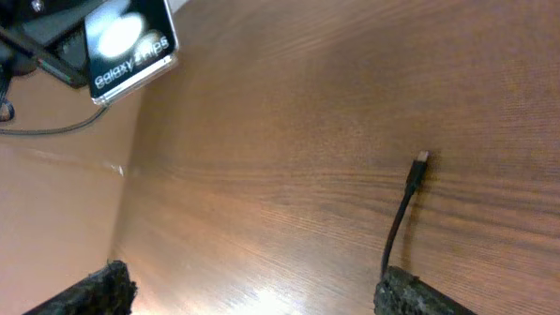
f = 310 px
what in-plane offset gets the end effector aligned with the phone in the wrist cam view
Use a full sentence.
Pointing the fingers straight at the phone calls for a shift of 85 mm left and 63 mm up.

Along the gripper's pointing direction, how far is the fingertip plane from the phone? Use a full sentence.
The phone lies ahead of the gripper tips, along the gripper axis, by 147 mm.

